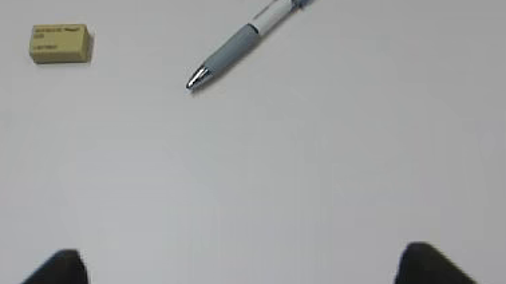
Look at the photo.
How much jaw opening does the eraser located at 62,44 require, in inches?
about 0.9 in

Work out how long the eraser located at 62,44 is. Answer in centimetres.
about 3.6 cm

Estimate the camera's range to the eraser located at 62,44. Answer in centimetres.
about 38.5 cm

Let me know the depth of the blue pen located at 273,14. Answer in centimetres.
about 38.9 cm

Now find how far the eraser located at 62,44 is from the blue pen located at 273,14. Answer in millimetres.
about 125 mm

